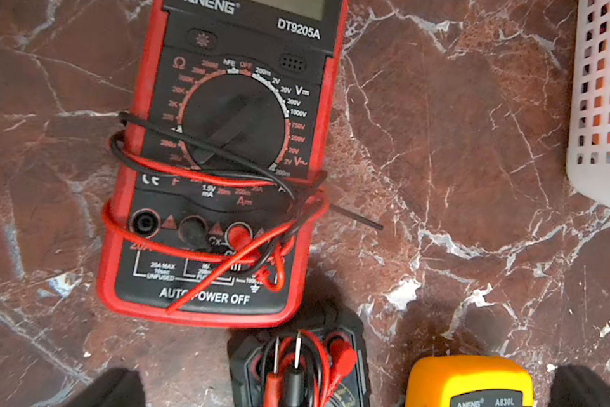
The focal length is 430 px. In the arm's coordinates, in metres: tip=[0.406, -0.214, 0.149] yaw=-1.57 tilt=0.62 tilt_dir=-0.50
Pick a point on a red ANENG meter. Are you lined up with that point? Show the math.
Red ANENG meter: at (215, 208)
Spot straight below the gripper: (277, 290)
Gap right in the picture ~ -0.025 m
Gap up in the picture ~ 0.032 m
Picture right, in the arm's axes = (cos(yaw), sin(yaw)) = (cos(-1.57), sin(-1.57)) = (0.001, -1.000)
Picture up, in the arm's axes = (-sin(yaw), cos(yaw)) = (1.000, 0.001)
Move = gap right * picture right + gap up * picture up = -0.025 * (0.001, -1.000) + 0.032 * (1.000, 0.001) = (0.032, 0.025) m
Goal = tip + move = (0.406, -0.214) + (0.032, 0.025) = (0.438, -0.189) m
Distance to move = sqrt(0.032**2 + 0.025**2) = 0.041 m
Lined up (within 0.02 m)? 0.041 >= 0.02, so no
